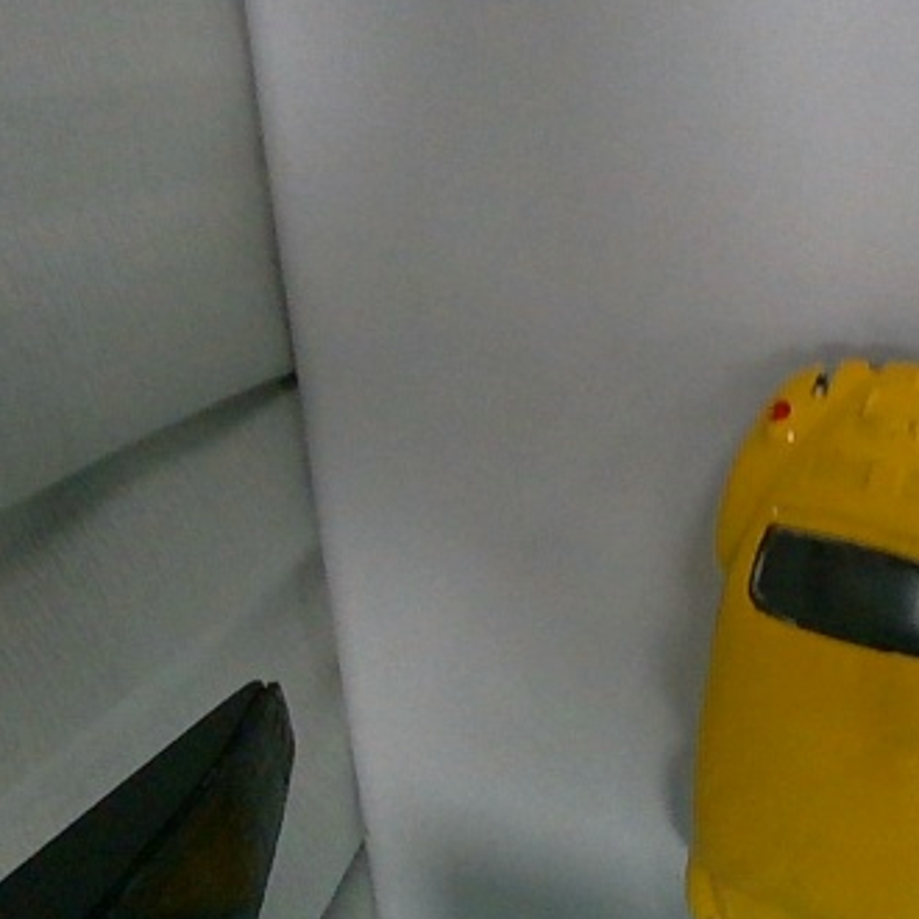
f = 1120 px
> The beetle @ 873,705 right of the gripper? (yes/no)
yes
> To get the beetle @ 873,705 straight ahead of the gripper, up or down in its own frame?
Shift down.
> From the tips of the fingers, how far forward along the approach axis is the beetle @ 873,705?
Still 2.2 centimetres.
